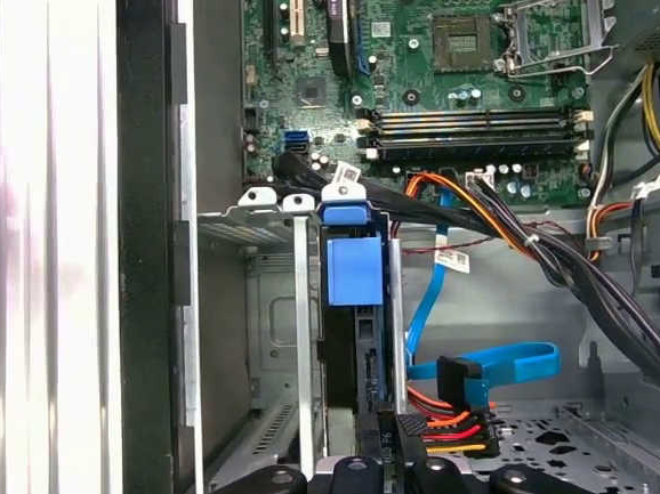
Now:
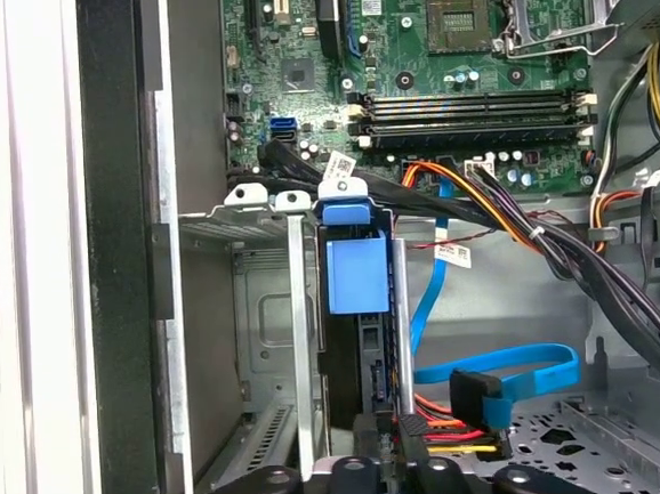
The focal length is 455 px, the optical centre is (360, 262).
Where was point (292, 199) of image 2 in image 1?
[298, 201]
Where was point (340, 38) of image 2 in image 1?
[350, 58]
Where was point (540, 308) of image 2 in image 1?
[537, 315]
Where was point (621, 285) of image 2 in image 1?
[610, 291]
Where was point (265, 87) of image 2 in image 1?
[280, 103]
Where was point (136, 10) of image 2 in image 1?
[167, 36]
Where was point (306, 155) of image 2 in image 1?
[317, 166]
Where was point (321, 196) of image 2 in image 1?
[324, 199]
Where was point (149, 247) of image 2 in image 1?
[170, 241]
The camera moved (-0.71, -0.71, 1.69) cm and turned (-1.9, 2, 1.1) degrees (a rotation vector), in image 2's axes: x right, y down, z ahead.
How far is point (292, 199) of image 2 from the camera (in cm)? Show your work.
Same point in image 1: (298, 201)
Lens distortion: small
With the camera's turn undone = (298, 201) rotated by (1.9, -2, -1.1) degrees = (280, 187)
Shift in x = 280 − 292 = -12 px
Pixels from centre = 280 − 360 = -80 px
Depth = (focal length × move right − pixels from centre × move ahead) / shift = (455 × (-0.71) − (-80) × 1.69) / (-12) = (-323.05 − (-135.2)) / (-12) = -187.85 / (-12) = 15.7 cm
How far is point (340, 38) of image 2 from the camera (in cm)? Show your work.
Same point in image 1: (350, 58)
Lens distortion: small
With the camera's turn undone = (350, 58) rotated by (1.9, -2, -1.1) degrees = (330, 40)
Shift in x = 330 − 340 = -10 px
Pixels from centre = 330 − 360 = -30 px
Depth = (focal length × move right − pixels from centre × move ahead) / shift = (455 × (-0.71) − (-30) × 1.69) / (-10) = (-323.05 − (-50.7)) / (-10) = -272.35 / (-10) = 27.2 cm
